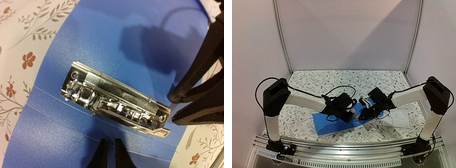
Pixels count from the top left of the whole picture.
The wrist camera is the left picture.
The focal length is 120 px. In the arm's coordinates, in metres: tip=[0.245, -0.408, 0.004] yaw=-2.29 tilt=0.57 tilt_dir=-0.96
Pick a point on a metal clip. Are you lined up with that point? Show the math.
Metal clip: at (115, 101)
Spot straight below the gripper: (110, 142)
Offset right in the picture ≈ 0.003 m
Offset up in the picture ≈ 0.037 m
Picture right, in the arm's axes = (cos(yaw), sin(yaw)) = (cos(-2.29), sin(-2.29)) = (-0.659, -0.752)
Picture up, in the arm's axes = (-sin(yaw), cos(yaw)) = (0.752, -0.659)
Move = offset right * picture right + offset up * picture up = 0.003 * (-0.659, -0.752) + 0.037 * (0.752, -0.659) = (0.026, -0.027) m
New position = tip + move = (0.245, -0.408) + (0.026, -0.027) = (0.271, -0.435) m
Distance to move = sqrt(0.026^2 + (-0.027)^2) = 0.037 m
Lined up (within 0.02 m)? 0.037 >= 0.02, so no
